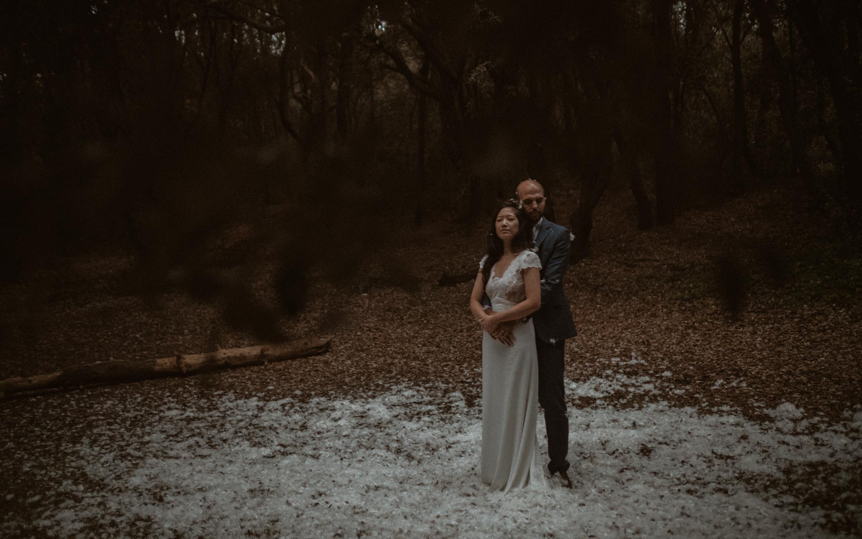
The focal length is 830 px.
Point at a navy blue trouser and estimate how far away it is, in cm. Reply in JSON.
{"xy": [553, 401], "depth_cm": 485.2}
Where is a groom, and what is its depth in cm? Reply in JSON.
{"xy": [549, 321], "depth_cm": 478.3}
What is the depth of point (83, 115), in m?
2.260
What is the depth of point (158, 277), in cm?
233.5
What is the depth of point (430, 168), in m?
2.425
